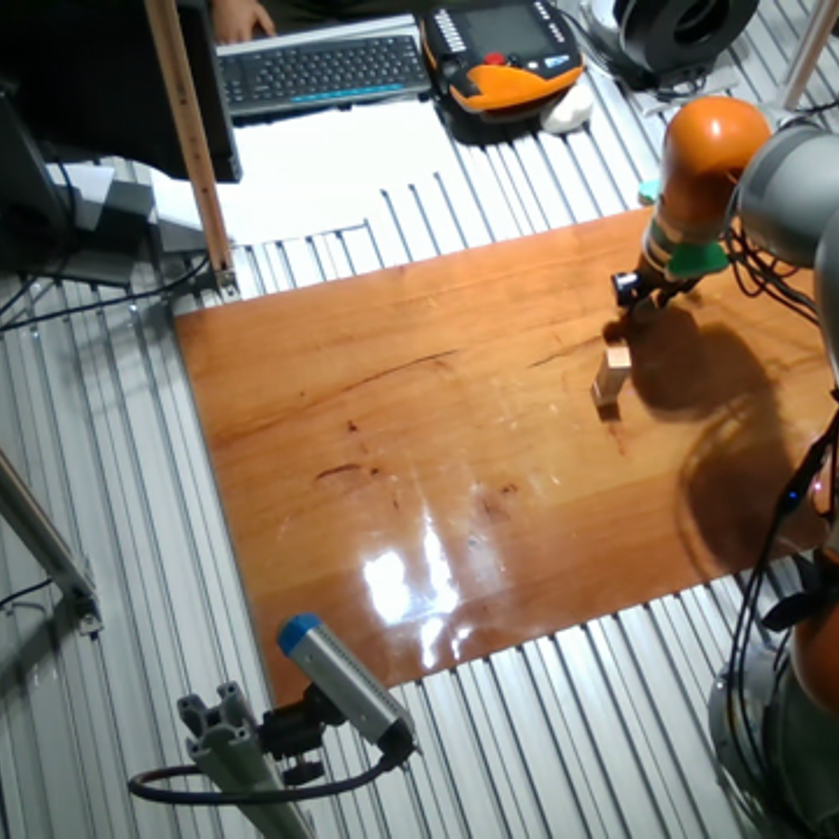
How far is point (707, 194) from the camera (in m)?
1.207
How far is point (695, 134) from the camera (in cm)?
117.5
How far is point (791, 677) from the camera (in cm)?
100.6
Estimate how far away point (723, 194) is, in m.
1.204
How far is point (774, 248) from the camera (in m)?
1.060
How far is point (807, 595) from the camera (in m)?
1.000
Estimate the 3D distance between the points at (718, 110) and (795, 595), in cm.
53.7
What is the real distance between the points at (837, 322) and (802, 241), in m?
0.164
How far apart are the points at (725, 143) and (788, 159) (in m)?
0.146
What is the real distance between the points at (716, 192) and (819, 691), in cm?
55.8
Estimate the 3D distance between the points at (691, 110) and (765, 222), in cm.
21.1
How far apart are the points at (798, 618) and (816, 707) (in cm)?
8.2
